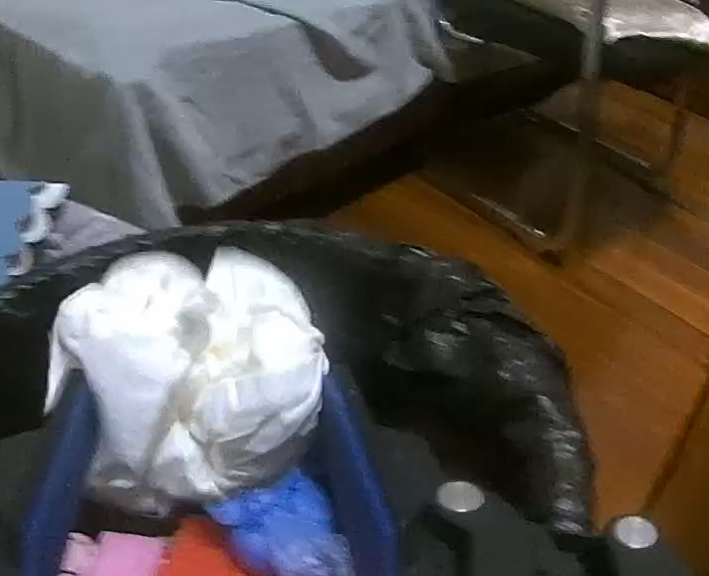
[INFO] the surface at (304, 202) observed depth: 121.7 cm
[INFO] foreground pick, the surface at (220, 369) vs the surface at (579, 41): The surface at (220, 369)
[INFO] camera depth of the surface at (234, 416): 11.7 cm
[INFO] lens-to-surface at (397, 77) distance: 120.9 cm
[INFO] the surface at (631, 267) camera depth: 120.8 cm
[INFO] the surface at (374, 50) distance from viewpoint: 113.1 cm
[INFO] est. distance the surface at (579, 41) to the surface at (220, 369): 105.5 cm
